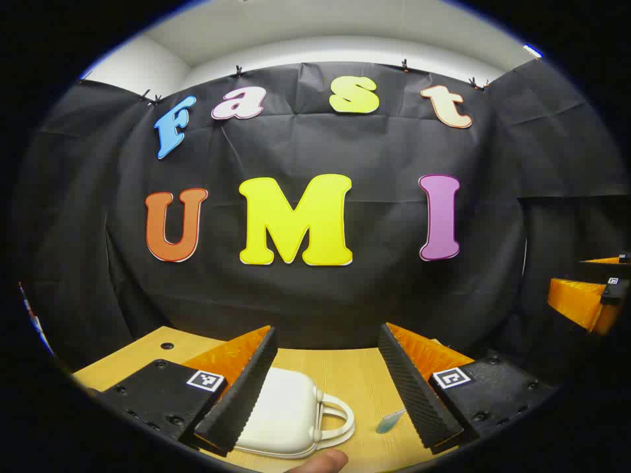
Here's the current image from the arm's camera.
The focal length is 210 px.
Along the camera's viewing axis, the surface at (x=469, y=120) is 54.5 cm out.
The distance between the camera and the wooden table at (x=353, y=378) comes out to 42.6 cm.
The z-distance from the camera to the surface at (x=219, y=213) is 60.7 cm.
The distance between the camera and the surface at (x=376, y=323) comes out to 59.2 cm.
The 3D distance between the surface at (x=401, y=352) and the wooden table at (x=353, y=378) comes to 49.5 cm.
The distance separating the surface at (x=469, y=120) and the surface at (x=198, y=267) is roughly 120.0 cm.
